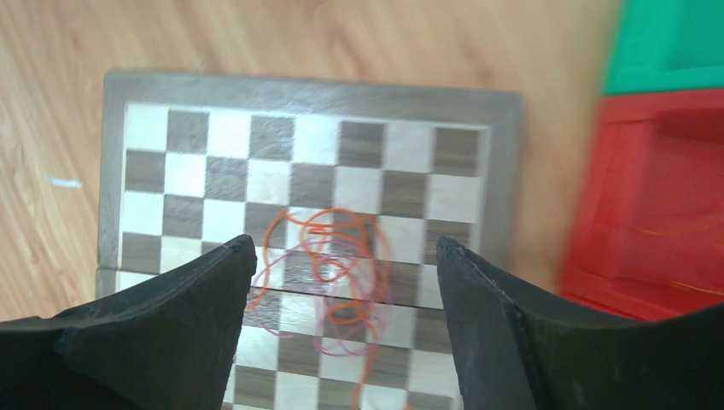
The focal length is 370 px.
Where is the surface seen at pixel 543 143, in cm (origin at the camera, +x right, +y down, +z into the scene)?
(12.7, -4.1, 25.0)

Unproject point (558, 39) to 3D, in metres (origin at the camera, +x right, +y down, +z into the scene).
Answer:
(0.136, -0.110, 0.245)

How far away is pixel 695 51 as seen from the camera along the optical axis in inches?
9.25

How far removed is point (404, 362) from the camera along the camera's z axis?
0.245 m

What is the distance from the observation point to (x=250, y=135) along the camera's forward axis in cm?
24.9

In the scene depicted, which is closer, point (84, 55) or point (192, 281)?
point (192, 281)

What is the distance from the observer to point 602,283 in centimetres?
20.7

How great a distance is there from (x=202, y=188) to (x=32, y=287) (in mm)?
190

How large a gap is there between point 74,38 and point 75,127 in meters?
0.069

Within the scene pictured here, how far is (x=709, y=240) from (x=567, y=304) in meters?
0.244

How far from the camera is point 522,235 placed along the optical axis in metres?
0.255

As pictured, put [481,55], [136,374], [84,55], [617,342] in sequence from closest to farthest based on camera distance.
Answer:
[617,342] → [136,374] → [481,55] → [84,55]

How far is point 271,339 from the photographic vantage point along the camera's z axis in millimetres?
255

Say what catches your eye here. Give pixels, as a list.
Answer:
- cables (329,277)

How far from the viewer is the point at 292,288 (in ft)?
0.824

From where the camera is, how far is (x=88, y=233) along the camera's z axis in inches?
11.61

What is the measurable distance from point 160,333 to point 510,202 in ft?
0.686
